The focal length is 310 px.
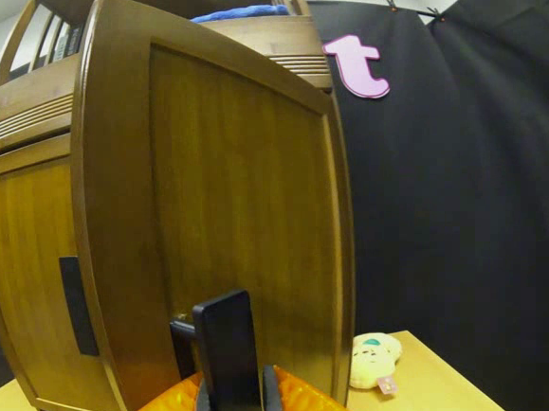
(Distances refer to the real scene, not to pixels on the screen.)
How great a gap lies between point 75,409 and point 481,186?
129.3 centimetres

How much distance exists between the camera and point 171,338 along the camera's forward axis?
5.20 inches

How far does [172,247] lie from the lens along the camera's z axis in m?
0.14

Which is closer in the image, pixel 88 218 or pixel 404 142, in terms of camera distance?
pixel 88 218

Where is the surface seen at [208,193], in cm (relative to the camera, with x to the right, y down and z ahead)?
(-3.7, -0.8, 16.8)

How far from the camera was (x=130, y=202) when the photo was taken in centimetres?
12.3

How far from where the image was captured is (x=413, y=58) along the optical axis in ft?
3.01

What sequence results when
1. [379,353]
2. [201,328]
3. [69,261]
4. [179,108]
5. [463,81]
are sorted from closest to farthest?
[201,328] → [179,108] → [69,261] → [379,353] → [463,81]

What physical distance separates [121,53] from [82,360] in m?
0.46

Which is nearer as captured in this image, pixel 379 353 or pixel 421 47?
pixel 379 353

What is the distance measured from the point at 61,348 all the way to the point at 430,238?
1019 millimetres

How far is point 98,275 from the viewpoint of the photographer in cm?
10.5

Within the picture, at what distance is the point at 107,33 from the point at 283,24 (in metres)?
0.33

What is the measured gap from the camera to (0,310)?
0.32 meters

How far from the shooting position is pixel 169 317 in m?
0.13

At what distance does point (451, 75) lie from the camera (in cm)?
89.9

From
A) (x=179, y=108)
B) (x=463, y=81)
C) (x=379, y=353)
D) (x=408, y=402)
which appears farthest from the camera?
(x=463, y=81)

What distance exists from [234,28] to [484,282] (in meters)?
1.08

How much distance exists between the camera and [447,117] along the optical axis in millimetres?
901

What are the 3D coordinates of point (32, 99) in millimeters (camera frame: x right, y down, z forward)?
(-360, -205, 332)

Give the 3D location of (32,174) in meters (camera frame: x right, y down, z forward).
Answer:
(-0.333, -0.063, 0.325)

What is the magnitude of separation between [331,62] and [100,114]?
38.69 inches
